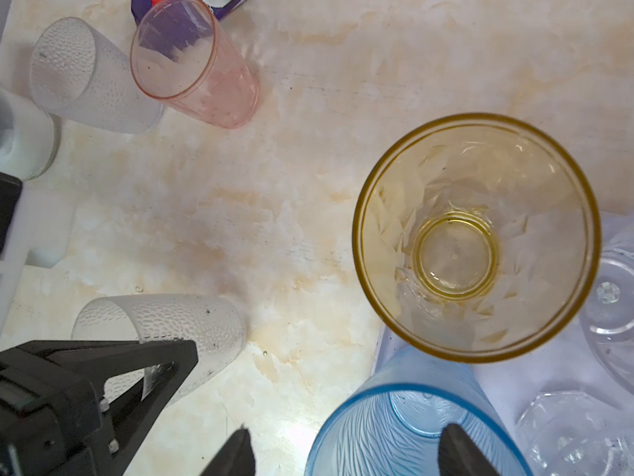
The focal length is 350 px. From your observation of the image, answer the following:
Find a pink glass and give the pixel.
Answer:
(194,63)

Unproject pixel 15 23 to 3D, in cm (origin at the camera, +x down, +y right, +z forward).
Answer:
(-23.8, -35.6, 45.3)

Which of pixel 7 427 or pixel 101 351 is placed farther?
pixel 101 351

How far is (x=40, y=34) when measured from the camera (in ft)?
1.430

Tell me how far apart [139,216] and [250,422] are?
211 millimetres

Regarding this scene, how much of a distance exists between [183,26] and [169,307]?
20.4 cm

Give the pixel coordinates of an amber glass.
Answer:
(476, 236)

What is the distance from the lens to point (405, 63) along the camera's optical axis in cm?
28.1

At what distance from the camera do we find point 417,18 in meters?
0.281

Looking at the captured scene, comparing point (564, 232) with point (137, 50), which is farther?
point (137, 50)

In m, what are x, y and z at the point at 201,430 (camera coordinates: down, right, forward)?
(0.156, -0.099, 0.313)

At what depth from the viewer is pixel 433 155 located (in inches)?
5.51

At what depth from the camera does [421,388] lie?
121 mm

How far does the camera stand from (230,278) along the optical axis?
12.49 inches

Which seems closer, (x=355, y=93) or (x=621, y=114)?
(x=621, y=114)

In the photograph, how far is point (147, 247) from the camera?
1.155 feet

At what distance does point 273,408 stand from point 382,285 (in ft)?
0.668

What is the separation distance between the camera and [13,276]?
0.144 meters

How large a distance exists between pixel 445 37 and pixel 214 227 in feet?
0.801
